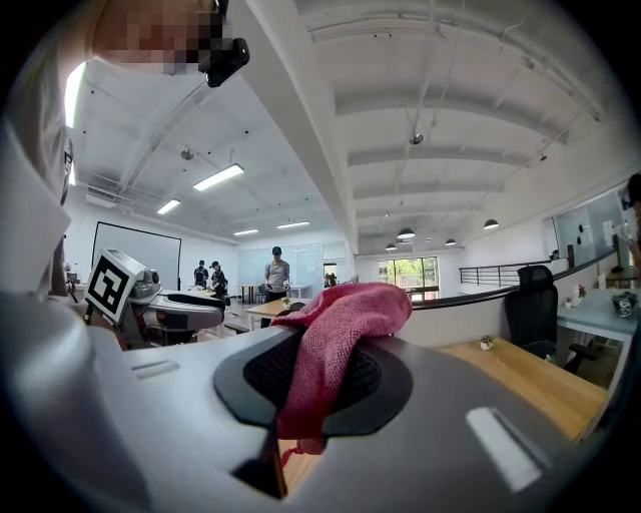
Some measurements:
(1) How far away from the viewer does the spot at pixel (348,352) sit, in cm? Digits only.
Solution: 7.3
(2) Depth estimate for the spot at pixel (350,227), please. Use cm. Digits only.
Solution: 330.6
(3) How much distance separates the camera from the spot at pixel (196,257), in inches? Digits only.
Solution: 175.8
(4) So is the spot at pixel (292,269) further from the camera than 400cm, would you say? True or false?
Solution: True.
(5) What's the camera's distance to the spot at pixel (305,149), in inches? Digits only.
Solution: 41.0
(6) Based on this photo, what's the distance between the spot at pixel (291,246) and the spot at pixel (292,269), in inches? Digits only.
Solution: 34.2
